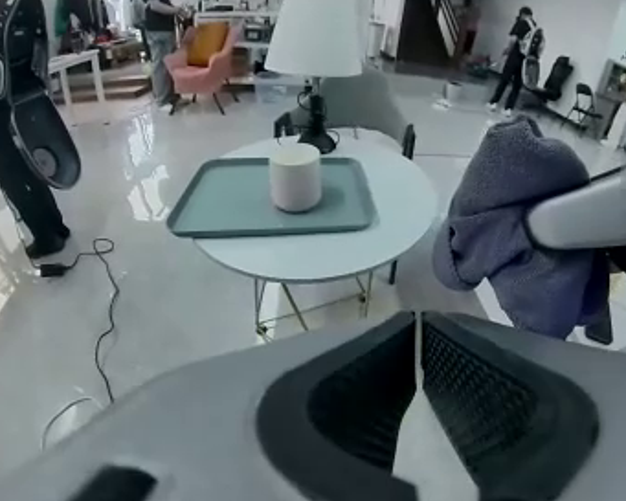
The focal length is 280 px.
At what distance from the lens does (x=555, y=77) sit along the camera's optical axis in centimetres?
269.3

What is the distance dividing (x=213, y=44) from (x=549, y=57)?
199.10 inches

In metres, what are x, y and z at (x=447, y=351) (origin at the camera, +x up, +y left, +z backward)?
(-0.039, -0.045, -0.093)

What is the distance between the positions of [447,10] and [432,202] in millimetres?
5935

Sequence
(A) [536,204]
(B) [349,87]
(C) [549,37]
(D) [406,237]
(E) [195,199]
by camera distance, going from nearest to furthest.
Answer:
(A) [536,204] → (D) [406,237] → (E) [195,199] → (B) [349,87] → (C) [549,37]

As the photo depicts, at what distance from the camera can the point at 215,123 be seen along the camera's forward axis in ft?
8.482

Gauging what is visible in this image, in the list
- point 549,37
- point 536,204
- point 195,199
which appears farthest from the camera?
point 549,37

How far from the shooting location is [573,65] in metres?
2.358

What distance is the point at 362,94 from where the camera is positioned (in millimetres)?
1003

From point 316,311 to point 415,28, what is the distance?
18.010 feet

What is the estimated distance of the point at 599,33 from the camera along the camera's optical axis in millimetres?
1736

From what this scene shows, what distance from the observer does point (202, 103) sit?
3021 mm

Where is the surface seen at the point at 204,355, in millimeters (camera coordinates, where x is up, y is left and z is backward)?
(-363, 380, -1013)

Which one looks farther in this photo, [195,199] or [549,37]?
[549,37]

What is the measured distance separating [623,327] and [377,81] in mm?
1197

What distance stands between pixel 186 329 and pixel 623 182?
3.996 feet

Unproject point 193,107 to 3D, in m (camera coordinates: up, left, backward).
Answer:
(1.484, 1.418, -2.928)

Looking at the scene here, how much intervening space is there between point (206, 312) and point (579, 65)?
5384 mm

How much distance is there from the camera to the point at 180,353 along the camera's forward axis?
1.017 meters

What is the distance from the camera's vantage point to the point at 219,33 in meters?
2.465

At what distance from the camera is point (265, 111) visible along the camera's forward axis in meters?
2.830

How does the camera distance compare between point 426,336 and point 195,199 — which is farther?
point 195,199
